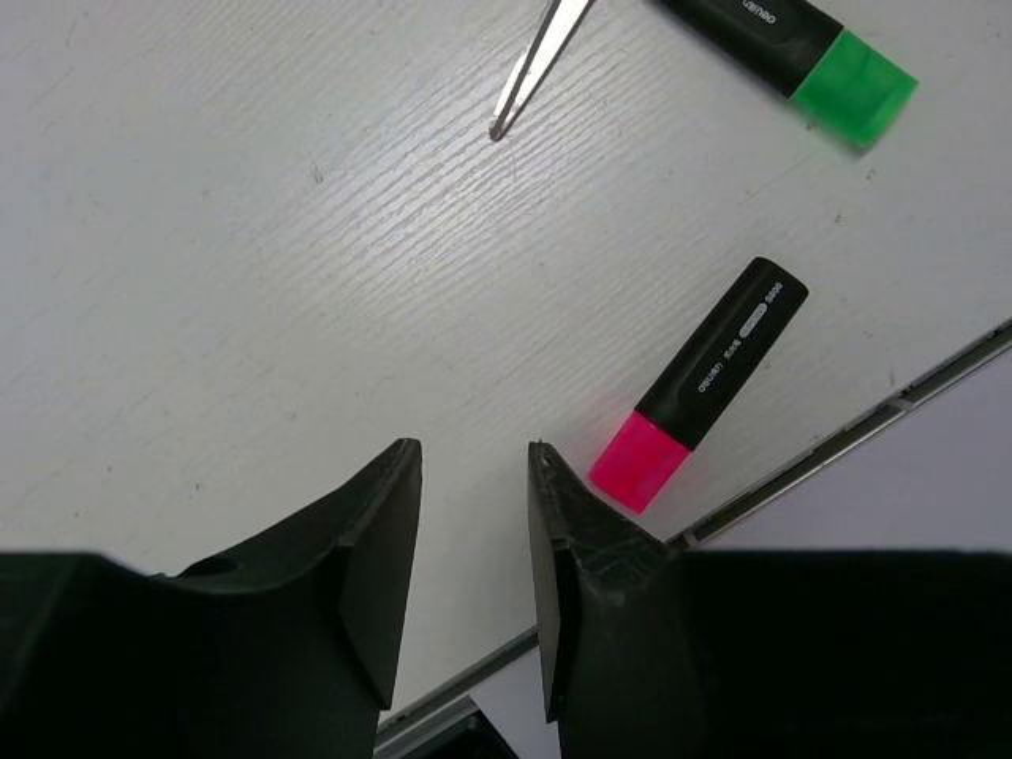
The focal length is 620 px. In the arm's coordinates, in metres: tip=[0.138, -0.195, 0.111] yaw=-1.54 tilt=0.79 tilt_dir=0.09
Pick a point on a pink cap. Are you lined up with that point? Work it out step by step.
Pink cap: at (641, 459)
Spot straight below the gripper: (499, 402)
Error right in the image ≈ 0.053 m
Error up in the image ≈ -0.019 m
Image right, in the arm's axes = (cos(yaw), sin(yaw)) = (cos(-1.54), sin(-1.54)) = (0.031, -1.000)
Image up, in the arm's axes = (-sin(yaw), cos(yaw)) = (1.000, 0.031)
Move = error right × image right + error up × image up = 0.053 × (0.031, -1.000) + (-0.019) × (1.000, 0.031) = (-0.017, -0.054) m
Goal = tip + move = (0.138, -0.195) + (-0.017, -0.054) = (0.121, -0.249) m
Length of the move = √((-0.017)² + (-0.054)²) = 0.057 m
Lined up (within 0.02 m)? 0.057 ≥ 0.02, so no
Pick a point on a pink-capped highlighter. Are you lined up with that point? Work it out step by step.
Pink-capped highlighter: at (669, 422)
Spot straight below the gripper: (499, 402)
Error right in the image ≈ 0.063 m
Error up in the image ≈ -0.005 m
Image right, in the arm's axes = (cos(yaw), sin(yaw)) = (cos(-1.54), sin(-1.54)) = (0.031, -1.000)
Image up, in the arm's axes = (-sin(yaw), cos(yaw)) = (1.000, 0.031)
Move = error right × image right + error up × image up = 0.063 × (0.031, -1.000) + (-0.005) × (1.000, 0.031) = (-0.003, -0.063) m
Goal = tip + move = (0.138, -0.195) + (-0.003, -0.063) = (0.135, -0.258) m
Length of the move = √((-0.003)² + (-0.063)²) = 0.063 m
Lined up (within 0.02 m)? 0.063 ≥ 0.02, so no
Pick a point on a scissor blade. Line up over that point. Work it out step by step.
Scissor blade: at (517, 98)
Spot straight below the gripper: (499, 402)
Error right in the image ≈ 0.007 m
Error up in the image ≈ 0.116 m
Image right, in the arm's axes = (cos(yaw), sin(yaw)) = (cos(-1.54), sin(-1.54)) = (0.031, -1.000)
Image up, in the arm's axes = (-sin(yaw), cos(yaw)) = (1.000, 0.031)
Move = error right × image right + error up × image up = 0.007 × (0.031, -1.000) + 0.116 × (1.000, 0.031) = (0.116, -0.003) m
Goal = tip + move = (0.138, -0.195) + (0.116, -0.003) = (0.254, -0.198) m
Length of the move = √(0.116² + (-0.003)²) = 0.116 m
Lined up to begin with (within 0.02 m)? 0.116 ≥ 0.02, so no
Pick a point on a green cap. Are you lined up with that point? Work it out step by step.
Green cap: at (856, 90)
Spot straight below the gripper: (499, 402)
Error right in the image ≈ 0.122 m
Error up in the image ≈ 0.110 m
Image right, in the arm's axes = (cos(yaw), sin(yaw)) = (cos(-1.54), sin(-1.54)) = (0.031, -1.000)
Image up, in the arm's axes = (-sin(yaw), cos(yaw)) = (1.000, 0.031)
Move = error right × image right + error up × image up = 0.122 × (0.031, -1.000) + 0.110 × (1.000, 0.031) = (0.114, -0.119) m
Goal = tip + move = (0.138, -0.195) + (0.114, -0.119) = (0.252, -0.314) m
Length of the move = √(0.114² + (-0.119)²) = 0.165 m
Lined up (within 0.02 m)? 0.165 ≥ 0.02, so no
